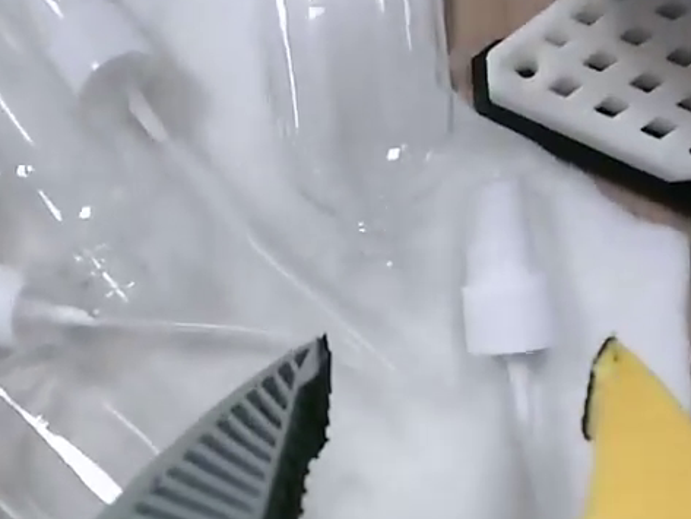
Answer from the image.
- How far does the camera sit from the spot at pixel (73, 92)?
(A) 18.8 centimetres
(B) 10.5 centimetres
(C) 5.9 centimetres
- (A)
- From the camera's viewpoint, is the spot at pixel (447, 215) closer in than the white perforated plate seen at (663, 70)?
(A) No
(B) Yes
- (A)
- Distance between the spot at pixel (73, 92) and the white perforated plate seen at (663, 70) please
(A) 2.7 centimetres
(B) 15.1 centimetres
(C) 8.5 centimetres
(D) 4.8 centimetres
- (B)
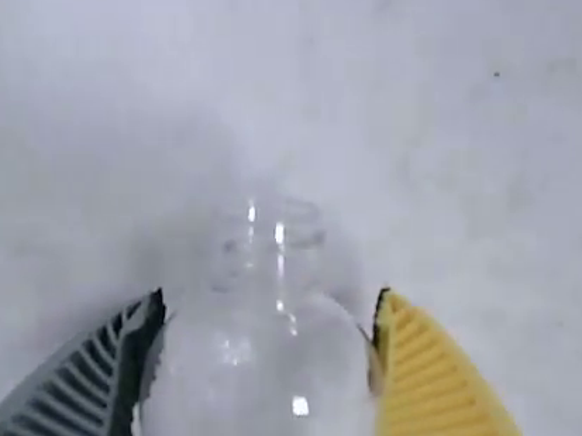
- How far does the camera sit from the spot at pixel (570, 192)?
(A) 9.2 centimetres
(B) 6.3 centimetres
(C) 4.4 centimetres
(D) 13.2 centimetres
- (D)
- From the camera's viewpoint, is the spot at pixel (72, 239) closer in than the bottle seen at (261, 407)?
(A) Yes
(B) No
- (B)
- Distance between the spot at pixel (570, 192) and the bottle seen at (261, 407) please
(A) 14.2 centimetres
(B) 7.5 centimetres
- (B)
